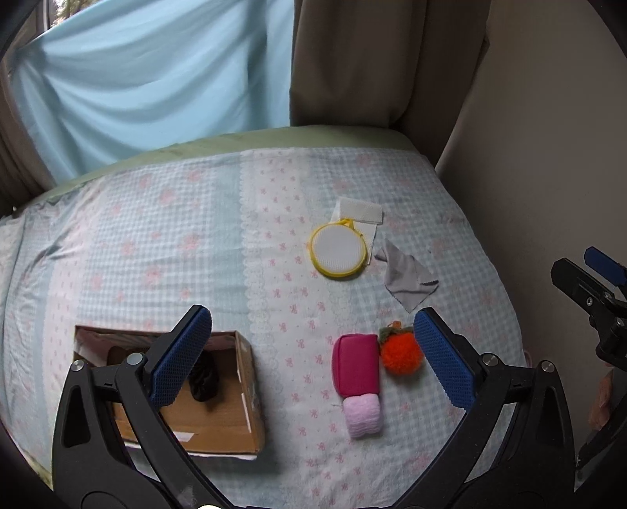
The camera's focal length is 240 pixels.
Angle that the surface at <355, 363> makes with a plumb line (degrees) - 82 degrees
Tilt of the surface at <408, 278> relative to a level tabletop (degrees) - 1 degree
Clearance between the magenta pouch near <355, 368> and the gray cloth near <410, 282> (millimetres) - 97 mm
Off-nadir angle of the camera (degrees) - 28 degrees
